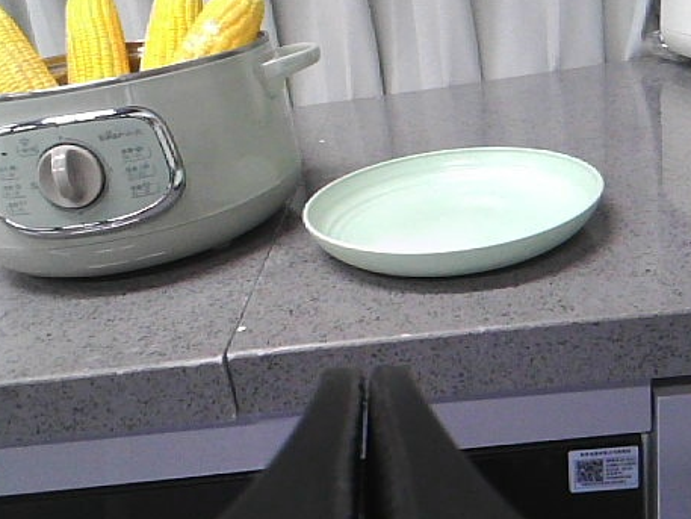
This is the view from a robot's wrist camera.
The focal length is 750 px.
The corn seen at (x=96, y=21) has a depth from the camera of 62 cm.
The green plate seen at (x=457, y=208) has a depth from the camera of 53 cm.
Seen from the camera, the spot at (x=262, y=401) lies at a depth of 42 cm.
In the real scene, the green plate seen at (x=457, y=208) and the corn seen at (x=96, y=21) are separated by 34 cm, point to point.
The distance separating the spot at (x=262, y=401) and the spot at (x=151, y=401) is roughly 6 cm.
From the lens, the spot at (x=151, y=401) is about 42 cm away.
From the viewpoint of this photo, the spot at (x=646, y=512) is 45 cm away.
